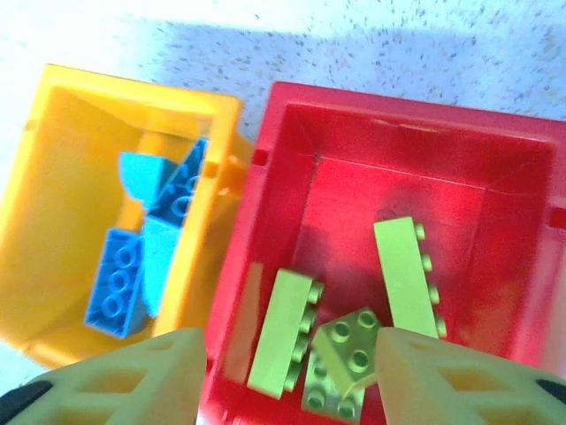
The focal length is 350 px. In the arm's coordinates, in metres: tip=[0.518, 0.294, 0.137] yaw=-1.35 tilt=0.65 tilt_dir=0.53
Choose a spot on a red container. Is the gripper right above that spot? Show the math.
Red container: pixel (345, 161)
Going straight down, the gripper lands at: (334, 304)
Offset right in the image ≈ 0.010 m
Offset up in the image ≈ 0.086 m
Image right, in the arm's axes = (cos(yaw), sin(yaw)) = (cos(-1.35), sin(-1.35)) = (0.219, -0.976)
Image up, in the arm's axes = (-sin(yaw), cos(yaw)) = (0.976, 0.219)
Move = offset right × image right + offset up × image up = 0.010 × (0.219, -0.976) + 0.086 × (0.976, 0.219) = (0.086, 0.009) m
Goal = tip + move = (0.518, 0.294) + (0.086, 0.009) = (0.604, 0.303) m
Distance to move = √(0.086² + 0.009²) = 0.086 m
Lined up (within 0.02 m)? 0.086 ≥ 0.02, so no
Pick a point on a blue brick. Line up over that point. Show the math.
Blue brick: pixel (117, 312)
Going straight down, the gripper lands at: (334, 304)
Offset right in the image ≈ -0.135 m
Offset up in the image ≈ -0.004 m
Image right, in the arm's axes = (cos(yaw), sin(yaw)) = (cos(-1.35), sin(-1.35)) = (0.219, -0.976)
Image up, in the arm's axes = (-sin(yaw), cos(yaw)) = (0.976, 0.219)
Move = offset right × image right + offset up × image up = -0.135 × (0.219, -0.976) + (-0.004) × (0.976, 0.219) = (-0.033, 0.131) m
Goal = tip + move = (0.518, 0.294) + (-0.033, 0.131) = (0.485, 0.425) m
Distance to move = √((-0.033)² + 0.131²) = 0.135 m
Lined up to begin with (within 0.02 m)? 0.135 ≥ 0.02, so no
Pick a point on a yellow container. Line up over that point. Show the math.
Yellow container: pixel (65, 197)
Going straight down, the gripper lands at: (334, 304)
Offset right in the image ≈ -0.154 m
Offset up in the image ≈ 0.065 m
Image right, in the arm's axes = (cos(yaw), sin(yaw)) = (cos(-1.35), sin(-1.35)) = (0.219, -0.976)
Image up, in the arm's axes = (-sin(yaw), cos(yaw)) = (0.976, 0.219)
Move = offset right × image right + offset up × image up = -0.154 × (0.219, -0.976) + 0.065 × (0.976, 0.219) = (0.030, 0.165) m
Goal = tip + move = (0.518, 0.294) + (0.030, 0.165) = (0.548, 0.459) m
Distance to move = √(0.030² + 0.165²) = 0.168 m
Lined up to begin with (within 0.02 m)? 0.168 ≥ 0.02, so no
